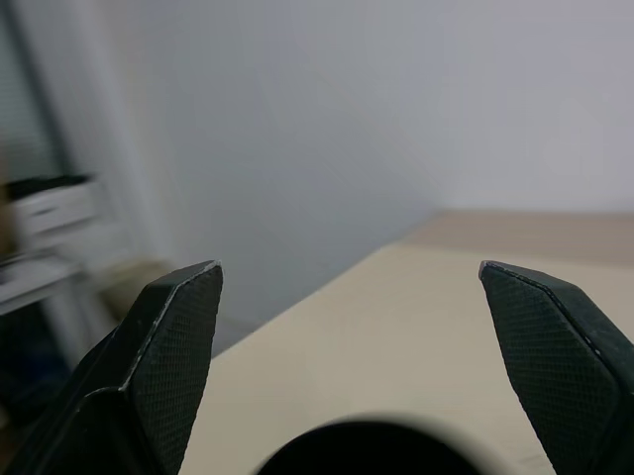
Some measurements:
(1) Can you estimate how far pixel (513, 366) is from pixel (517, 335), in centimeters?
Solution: 0.8 centimeters
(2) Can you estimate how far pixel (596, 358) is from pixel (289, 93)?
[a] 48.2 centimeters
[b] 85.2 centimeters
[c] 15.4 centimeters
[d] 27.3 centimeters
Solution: b
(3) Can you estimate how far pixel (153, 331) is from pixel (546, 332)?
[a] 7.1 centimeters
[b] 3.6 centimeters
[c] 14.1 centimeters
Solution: a
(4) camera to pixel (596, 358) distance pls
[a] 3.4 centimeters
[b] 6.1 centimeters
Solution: b
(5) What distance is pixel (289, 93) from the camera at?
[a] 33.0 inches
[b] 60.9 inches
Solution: a
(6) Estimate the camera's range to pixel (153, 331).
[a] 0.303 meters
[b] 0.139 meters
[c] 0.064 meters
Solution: c
